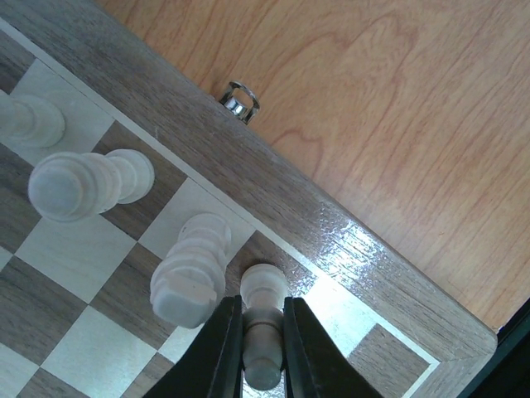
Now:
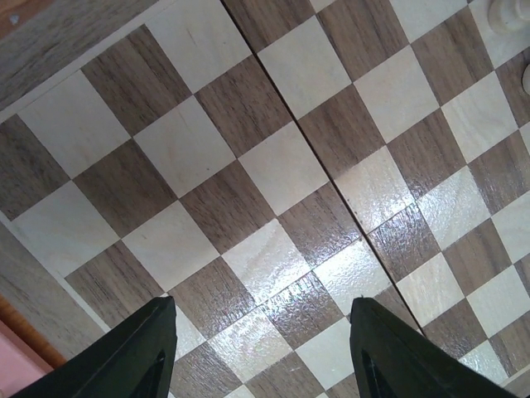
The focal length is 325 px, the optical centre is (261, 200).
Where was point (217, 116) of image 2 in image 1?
out of view
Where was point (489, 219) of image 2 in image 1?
[157, 354]
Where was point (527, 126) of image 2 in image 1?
[148, 234]
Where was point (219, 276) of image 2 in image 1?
out of view
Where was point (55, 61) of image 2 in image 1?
out of view
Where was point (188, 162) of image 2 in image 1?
out of view
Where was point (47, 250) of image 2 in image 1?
out of view
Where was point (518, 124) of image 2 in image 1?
[134, 237]
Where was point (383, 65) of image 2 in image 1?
out of view
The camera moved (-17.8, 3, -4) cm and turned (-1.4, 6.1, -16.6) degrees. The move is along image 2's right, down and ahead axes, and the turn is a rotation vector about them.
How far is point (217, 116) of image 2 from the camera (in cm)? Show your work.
In image 1: out of view, so can't triangulate
Estimated depth ~ 13.0 cm
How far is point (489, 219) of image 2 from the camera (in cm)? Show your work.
In image 1: (157, 354)
Lens distortion: small
With the camera's turn undone = (157, 354) rotated by (1.4, -6.1, 16.6) degrees = (78, 309)
Parallax in x = 78 - 489 = -411 px
Pixels from centre = 78 - 261 = -183 px
Depth = (focal length * move right - pixels from centre * move ahead) / parallax = (325 * (-17.8) - (-183) * (-4)) / (-411) = (-5785 - 732) / (-411) = -6517 / (-411) = 15.9 cm
